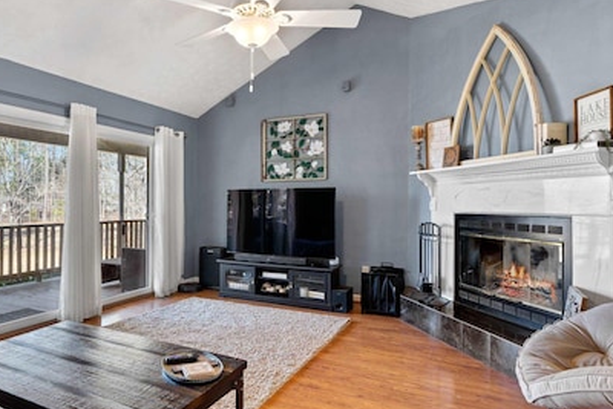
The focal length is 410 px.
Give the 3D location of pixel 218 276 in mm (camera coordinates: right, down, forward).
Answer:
(-1198, 951, 5430)

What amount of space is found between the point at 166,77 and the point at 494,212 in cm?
353

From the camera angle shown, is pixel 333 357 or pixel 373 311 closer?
pixel 333 357

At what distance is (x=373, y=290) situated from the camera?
14.8 ft

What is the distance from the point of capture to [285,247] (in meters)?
4.90

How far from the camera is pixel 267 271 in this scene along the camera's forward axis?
194 inches

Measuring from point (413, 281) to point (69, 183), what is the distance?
3.67m

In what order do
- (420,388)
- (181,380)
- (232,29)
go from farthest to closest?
(420,388) > (232,29) > (181,380)

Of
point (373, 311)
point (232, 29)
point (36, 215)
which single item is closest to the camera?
point (232, 29)

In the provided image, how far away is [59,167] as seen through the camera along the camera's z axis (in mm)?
3795

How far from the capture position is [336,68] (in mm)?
5056

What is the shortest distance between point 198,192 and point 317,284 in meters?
2.25

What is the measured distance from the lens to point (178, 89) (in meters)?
4.78

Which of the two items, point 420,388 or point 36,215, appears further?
point 36,215

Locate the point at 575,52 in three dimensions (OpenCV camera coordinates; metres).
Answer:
(1.86, -1.08, 3.16)

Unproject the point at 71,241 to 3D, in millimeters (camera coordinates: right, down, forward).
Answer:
(-2242, 352, 3666)

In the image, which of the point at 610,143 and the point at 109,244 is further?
the point at 109,244

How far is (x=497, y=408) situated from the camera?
8.55ft

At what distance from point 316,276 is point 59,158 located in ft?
9.78

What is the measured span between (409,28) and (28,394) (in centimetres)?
465

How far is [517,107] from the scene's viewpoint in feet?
11.6

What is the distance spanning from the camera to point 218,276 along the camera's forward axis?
5.43 metres

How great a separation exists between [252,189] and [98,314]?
7.50 ft
